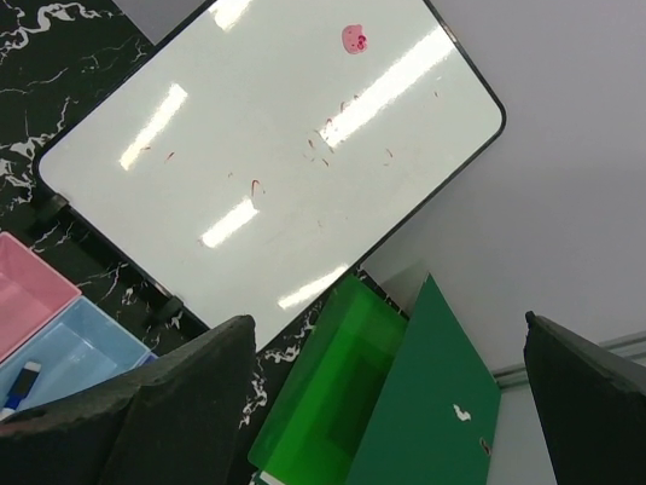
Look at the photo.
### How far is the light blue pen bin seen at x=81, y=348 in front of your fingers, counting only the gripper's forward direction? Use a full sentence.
Counting only the direction the gripper points, the light blue pen bin seen at x=81, y=348 is ahead of the jaw tips by 0.143 metres.

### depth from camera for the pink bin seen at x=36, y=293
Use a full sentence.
The estimated depth of the pink bin seen at x=36, y=293 from the camera is 0.421 metres.

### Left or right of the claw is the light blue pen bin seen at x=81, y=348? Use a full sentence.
To line up with the light blue pen bin seen at x=81, y=348, the gripper must shift left.

